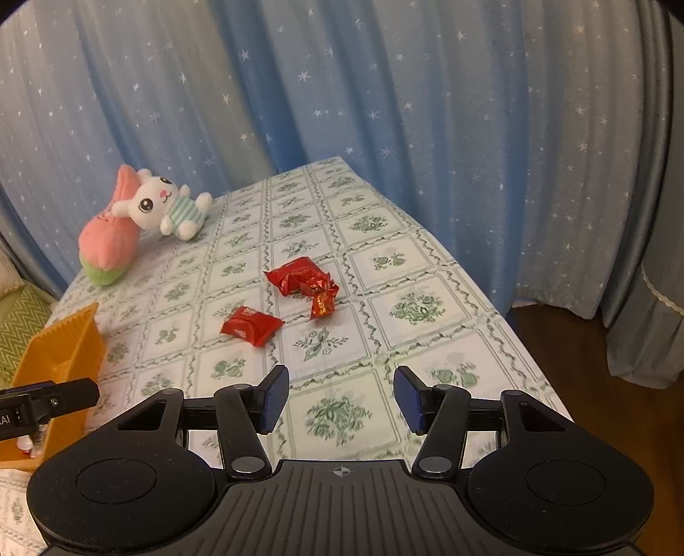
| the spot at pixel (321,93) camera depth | 65.4 centimetres |
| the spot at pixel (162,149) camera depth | 72.2 centimetres |
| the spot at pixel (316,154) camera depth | 77.0 centimetres |
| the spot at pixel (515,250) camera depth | 95.0 centimetres |
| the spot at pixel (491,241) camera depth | 86.5 centimetres |
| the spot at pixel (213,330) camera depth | 36.5 centimetres |
